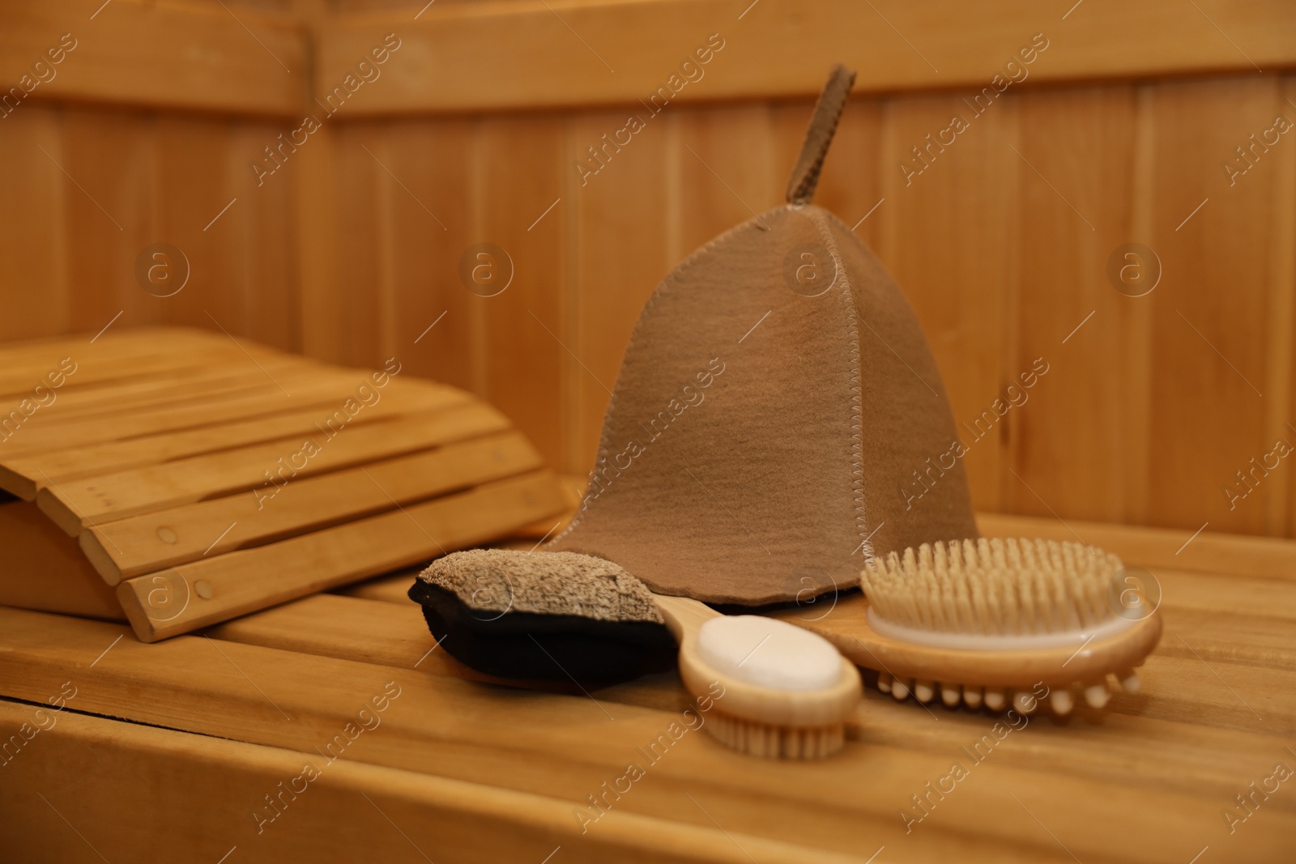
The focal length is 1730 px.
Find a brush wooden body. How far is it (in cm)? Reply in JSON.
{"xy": [998, 624], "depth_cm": 87.6}
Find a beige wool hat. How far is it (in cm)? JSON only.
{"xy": [773, 416], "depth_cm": 104.7}
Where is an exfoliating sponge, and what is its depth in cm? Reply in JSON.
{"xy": [542, 617], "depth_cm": 91.3}
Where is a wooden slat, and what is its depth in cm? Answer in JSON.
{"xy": [258, 466], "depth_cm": 115.8}
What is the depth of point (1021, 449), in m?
1.36
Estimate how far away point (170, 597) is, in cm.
103.9
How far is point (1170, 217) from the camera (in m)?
1.27
